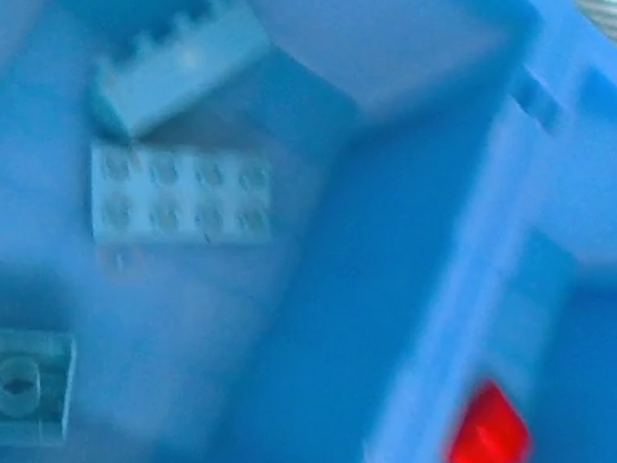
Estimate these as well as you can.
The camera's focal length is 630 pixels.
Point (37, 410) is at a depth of 8.2 in.
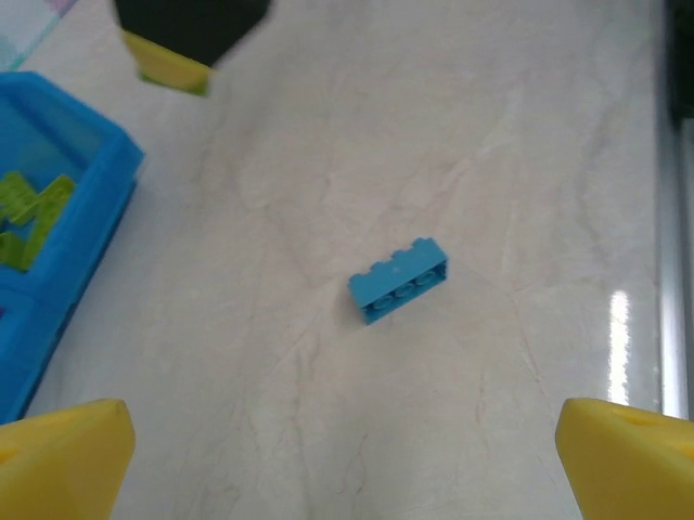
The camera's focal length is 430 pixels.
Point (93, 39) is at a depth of 21.3 in.
